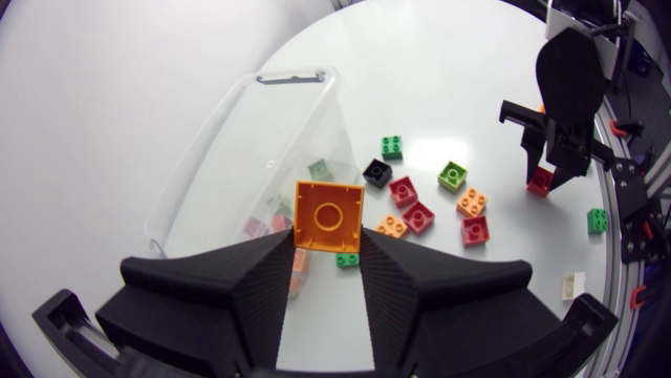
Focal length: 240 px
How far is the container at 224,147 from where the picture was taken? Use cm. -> 33.2 centimetres.
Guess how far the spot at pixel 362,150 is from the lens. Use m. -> The spot at pixel 362,150 sits about 0.392 metres away.
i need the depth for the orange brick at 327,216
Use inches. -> Approximately 4.2 inches.
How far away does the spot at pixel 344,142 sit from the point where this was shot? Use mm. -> 304 millimetres or so.
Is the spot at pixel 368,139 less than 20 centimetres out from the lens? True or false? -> false
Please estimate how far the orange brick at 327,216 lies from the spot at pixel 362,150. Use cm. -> About 29.7 centimetres.
